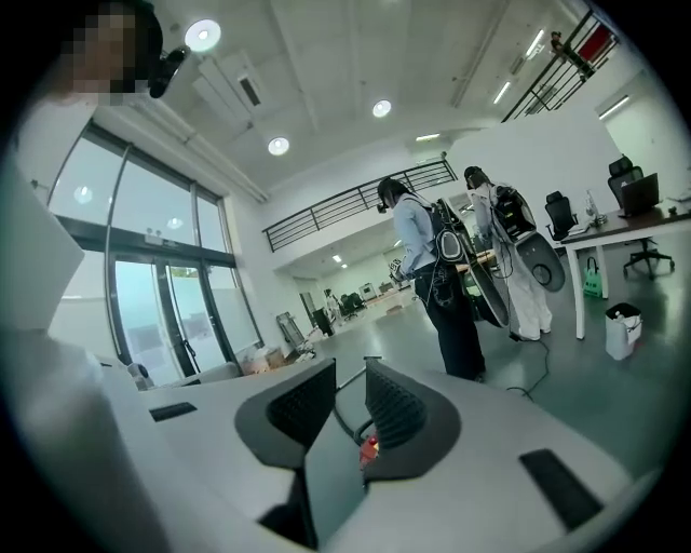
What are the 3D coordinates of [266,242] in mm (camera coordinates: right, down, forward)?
(-2466, -1041, 4370)

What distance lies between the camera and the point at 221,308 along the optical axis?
255.3 centimetres

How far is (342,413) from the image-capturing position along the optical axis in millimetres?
1254

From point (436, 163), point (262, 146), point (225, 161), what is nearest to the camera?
point (225, 161)

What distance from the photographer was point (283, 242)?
14.422ft

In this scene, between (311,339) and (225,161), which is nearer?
(225,161)

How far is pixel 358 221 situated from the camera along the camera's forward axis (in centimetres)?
419.7

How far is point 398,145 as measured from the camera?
14.072 ft

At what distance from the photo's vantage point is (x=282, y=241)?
4.391 meters

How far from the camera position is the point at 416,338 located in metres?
2.196

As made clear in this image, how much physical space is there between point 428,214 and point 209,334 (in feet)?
10.874

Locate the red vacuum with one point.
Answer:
(371, 445)

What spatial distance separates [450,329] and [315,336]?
13.990 feet

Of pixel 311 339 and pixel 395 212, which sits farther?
pixel 311 339

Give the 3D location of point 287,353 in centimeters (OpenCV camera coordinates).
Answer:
(-149.2, 177.2, 350.3)

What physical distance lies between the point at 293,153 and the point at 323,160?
3.049ft

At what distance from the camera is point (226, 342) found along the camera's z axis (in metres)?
2.276

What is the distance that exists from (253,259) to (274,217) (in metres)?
1.601
